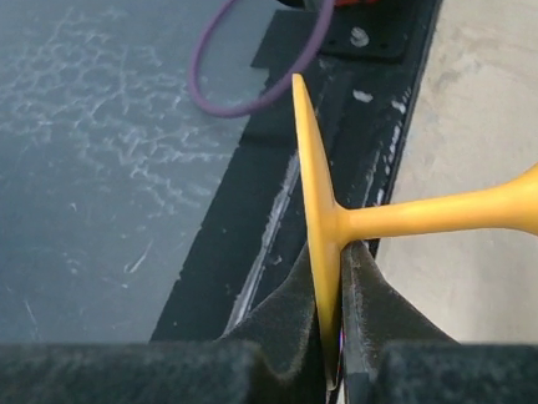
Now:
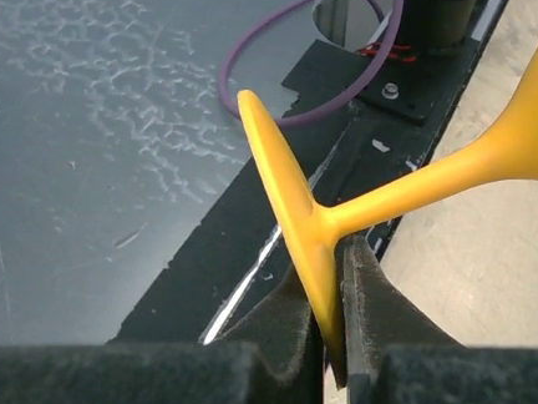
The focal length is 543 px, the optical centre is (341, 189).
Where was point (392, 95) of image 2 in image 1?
[362, 41]
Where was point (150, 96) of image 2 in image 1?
[129, 119]
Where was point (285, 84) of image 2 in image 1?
[255, 64]
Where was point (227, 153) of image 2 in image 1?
[213, 151]
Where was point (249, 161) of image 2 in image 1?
[235, 152]
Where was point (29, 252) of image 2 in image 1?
[53, 299]
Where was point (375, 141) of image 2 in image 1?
[356, 93]
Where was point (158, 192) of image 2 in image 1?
[156, 209]
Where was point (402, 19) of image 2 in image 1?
out of view
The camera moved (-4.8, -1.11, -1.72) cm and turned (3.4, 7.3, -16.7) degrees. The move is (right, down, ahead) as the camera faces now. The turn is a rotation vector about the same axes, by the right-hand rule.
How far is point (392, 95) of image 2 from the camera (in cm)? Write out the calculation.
In image 1: (362, 41)
Lens distortion: small
Corrected for the turn = (362, 41) rotated by (-3.4, -7.3, 16.7) degrees = (330, 77)
Shift in x = 330 - 392 = -62 px
Pixels from centre = 330 - 341 = -11 px
Depth = (focal length × move right - pixels from centre × move ahead) / shift = (543 × (-4.8) - (-11) × (-1.72)) / (-62) = (-2606.4 - 18.92) / (-62) = -2625.32 / (-62) = 42.3 cm
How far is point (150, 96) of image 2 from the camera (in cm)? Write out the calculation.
In image 1: (129, 119)
Lens distortion: small
Corrected for the turn = (129, 119) rotated by (-3.4, -7.3, 16.7) degrees = (75, 77)
Shift in x = 75 - 150 = -75 px
Pixels from centre = 75 - 341 = -266 px
Depth = (focal length × move right - pixels from centre × move ahead) / shift = (543 × (-4.8) - (-266) × (-1.72)) / (-75) = (-2606.4 - 457.52) / (-75) = -3063.92 / (-75) = 40.9 cm
